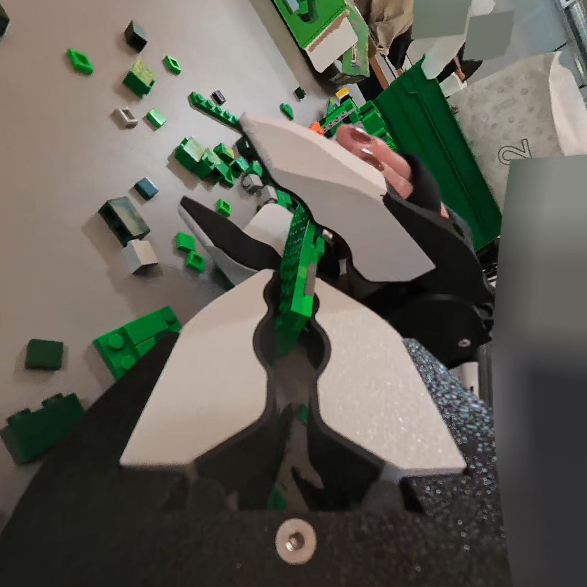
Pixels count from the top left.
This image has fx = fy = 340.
the flat green assembly at (296,282) to the counter at (15,167) dist:
10.1 centimetres
the white bag at (521,114) camera depth:
42.8 centimetres
deeper object, the flat green assembly at (296,282) vs the green bin at (437,154):
the green bin
shallower of the counter at (15,167) and pixel (347,73):
the counter at (15,167)
the green bin at (437,154) ↔ the white bag at (521,114) distance:
11.2 centimetres
deeper object, pixel (169,145) vs pixel (41,154):
pixel (169,145)
range to pixel (172,480):
6.0 centimetres
